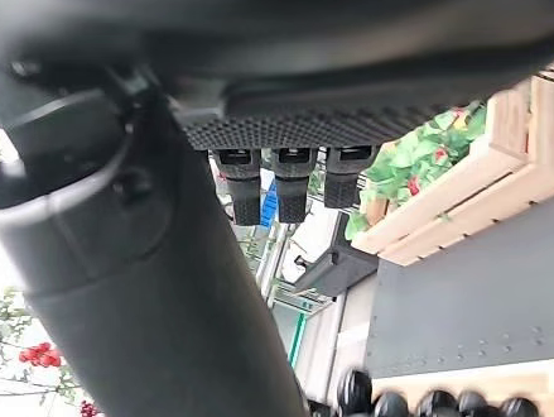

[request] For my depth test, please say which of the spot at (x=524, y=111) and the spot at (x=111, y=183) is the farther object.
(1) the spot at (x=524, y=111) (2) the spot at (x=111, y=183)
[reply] 1
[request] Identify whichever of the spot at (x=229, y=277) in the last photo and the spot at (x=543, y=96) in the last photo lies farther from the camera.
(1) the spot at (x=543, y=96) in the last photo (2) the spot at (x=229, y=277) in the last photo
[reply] 1
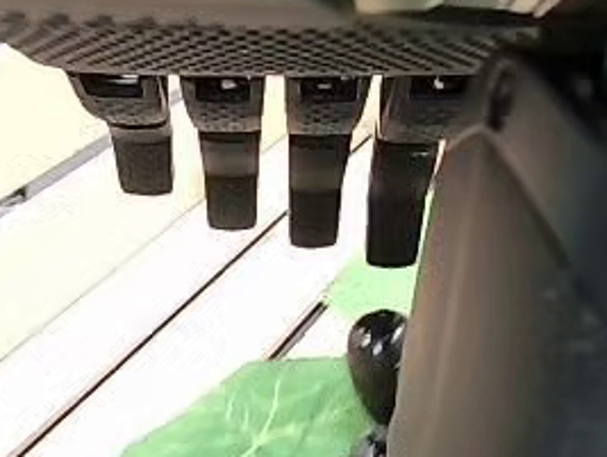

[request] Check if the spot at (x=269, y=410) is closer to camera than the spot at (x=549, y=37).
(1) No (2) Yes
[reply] 1
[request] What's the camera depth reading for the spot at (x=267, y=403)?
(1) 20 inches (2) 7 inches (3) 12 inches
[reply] 2
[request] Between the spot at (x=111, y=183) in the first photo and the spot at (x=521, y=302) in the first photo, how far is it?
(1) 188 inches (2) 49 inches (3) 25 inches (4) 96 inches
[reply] 3
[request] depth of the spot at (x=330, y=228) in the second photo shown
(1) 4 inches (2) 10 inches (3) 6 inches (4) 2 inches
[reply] 3
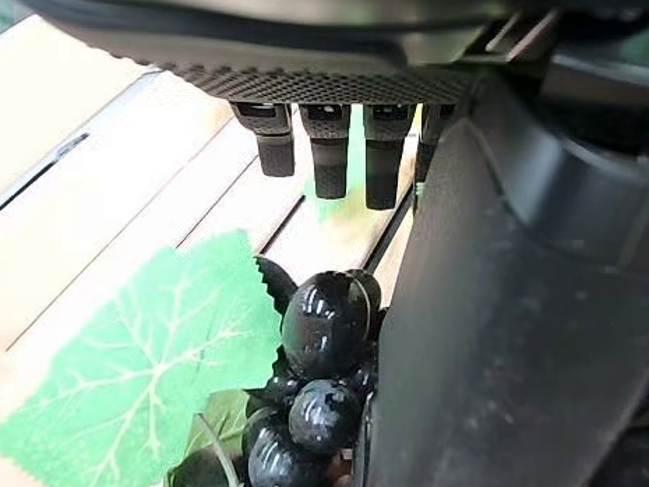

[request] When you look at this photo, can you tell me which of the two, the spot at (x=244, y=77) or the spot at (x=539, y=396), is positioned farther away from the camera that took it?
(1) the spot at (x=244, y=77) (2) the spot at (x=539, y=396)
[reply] 1
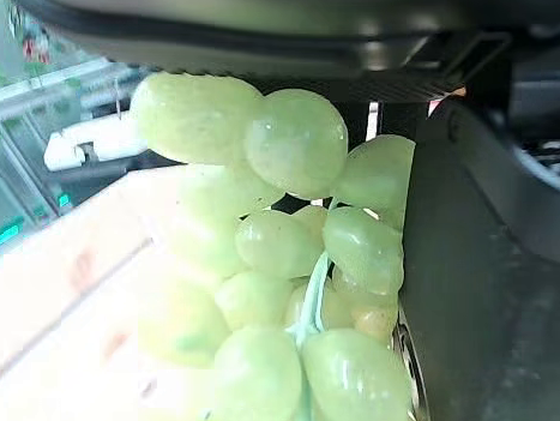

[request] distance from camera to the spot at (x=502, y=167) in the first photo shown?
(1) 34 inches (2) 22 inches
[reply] 2
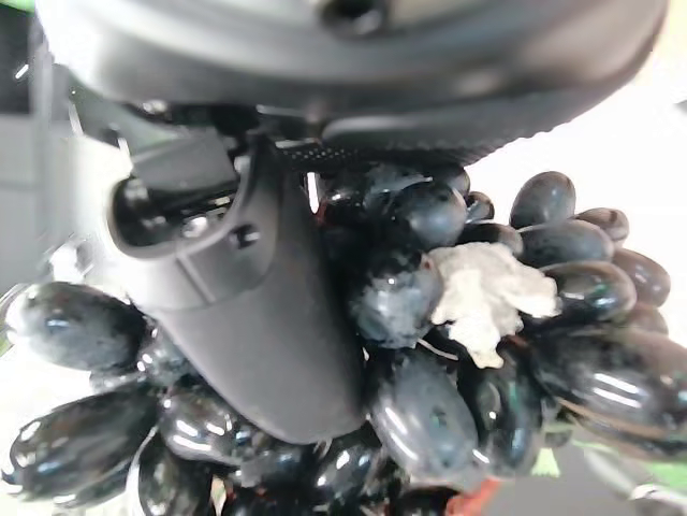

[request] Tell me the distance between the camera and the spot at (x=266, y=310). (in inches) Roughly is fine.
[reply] 2 inches.
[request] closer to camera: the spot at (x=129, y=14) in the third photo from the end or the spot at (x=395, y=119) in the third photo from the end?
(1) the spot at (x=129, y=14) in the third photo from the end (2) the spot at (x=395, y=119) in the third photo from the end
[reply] 1
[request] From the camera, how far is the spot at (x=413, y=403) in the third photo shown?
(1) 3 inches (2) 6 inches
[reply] 1
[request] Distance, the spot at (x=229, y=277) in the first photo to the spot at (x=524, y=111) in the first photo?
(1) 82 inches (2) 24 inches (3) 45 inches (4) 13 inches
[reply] 2
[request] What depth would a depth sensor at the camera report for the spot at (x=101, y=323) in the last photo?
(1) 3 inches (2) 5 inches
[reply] 1
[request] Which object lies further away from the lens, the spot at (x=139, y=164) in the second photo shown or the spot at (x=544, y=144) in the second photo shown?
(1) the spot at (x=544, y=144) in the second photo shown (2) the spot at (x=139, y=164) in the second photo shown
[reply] 2
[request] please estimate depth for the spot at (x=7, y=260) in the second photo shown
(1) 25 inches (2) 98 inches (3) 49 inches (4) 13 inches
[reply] 4
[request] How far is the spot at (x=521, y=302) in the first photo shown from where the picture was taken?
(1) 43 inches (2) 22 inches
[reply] 2
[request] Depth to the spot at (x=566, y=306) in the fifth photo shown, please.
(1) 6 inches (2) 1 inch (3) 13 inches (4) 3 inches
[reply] 4
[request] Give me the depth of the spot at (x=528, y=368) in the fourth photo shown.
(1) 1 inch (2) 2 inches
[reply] 2
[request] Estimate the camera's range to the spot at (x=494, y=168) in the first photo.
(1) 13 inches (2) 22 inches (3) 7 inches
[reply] 2
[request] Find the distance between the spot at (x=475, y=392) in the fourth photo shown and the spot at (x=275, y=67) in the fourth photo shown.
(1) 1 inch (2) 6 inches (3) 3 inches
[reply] 3
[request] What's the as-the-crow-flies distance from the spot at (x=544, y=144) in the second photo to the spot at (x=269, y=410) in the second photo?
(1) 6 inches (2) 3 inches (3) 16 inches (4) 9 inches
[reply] 1
